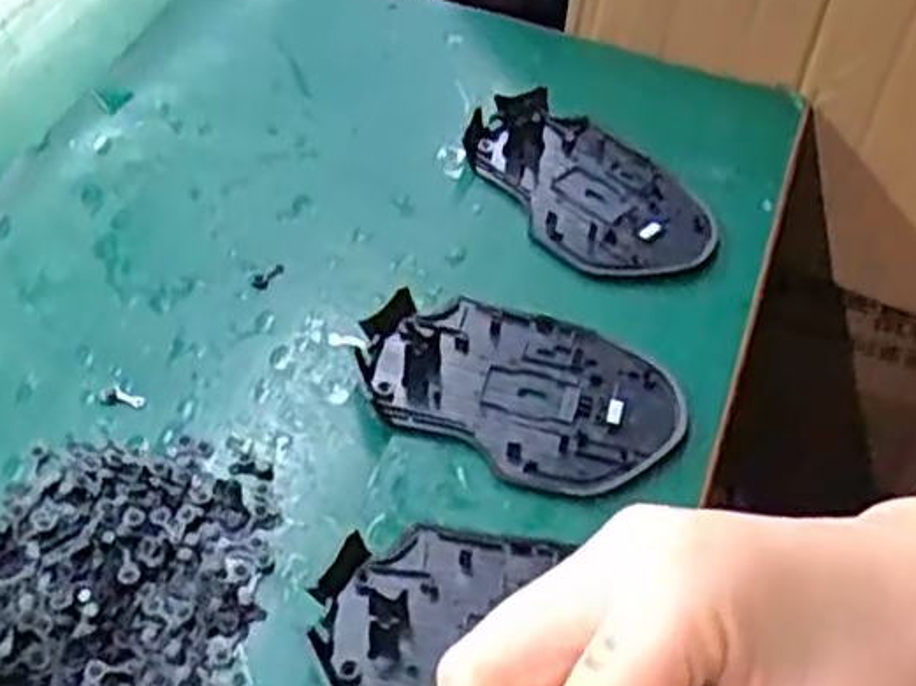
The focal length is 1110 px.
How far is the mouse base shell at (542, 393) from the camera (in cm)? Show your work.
Edges: (354, 347), (681, 444)
True size ≈ 12.2 cm
Size in pixels = √((681 − 354)² + (444 − 347)²) = 341 px
Distance = focal length × true size / size in pixels = 1110 × 12.2 / 341 = 39.7 cm
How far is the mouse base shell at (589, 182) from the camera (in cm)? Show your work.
Edges: (471, 114), (704, 266)
True size ≈ 11.6 cm
Size in pixels = √((704 − 471)² + (266 − 114)²) = 278 px
Distance = focal length × true size / size in pixels = 1110 × 11.6 / 278 = 46.3 cm
